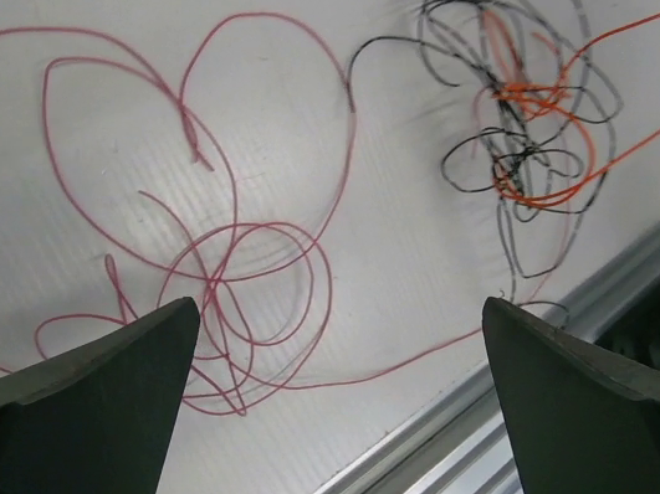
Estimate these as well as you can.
Relative to the camera, point x=200, y=121 sits at a depth of 238 mm.
Point x=593, y=391 has a depth from the camera of 83 mm.
The extra depth of point x=640, y=359 over point x=65, y=5 is 174 mm.
In camera coordinates, point x=275, y=243 has a depth of 256 mm.
Measured from the camera, point x=66, y=462 is 81 mm away.
Point x=593, y=391 lies at a distance from point x=66, y=462 of about 91 mm.
Along the camera's viewing axis, point x=595, y=237 is 370 mm out.
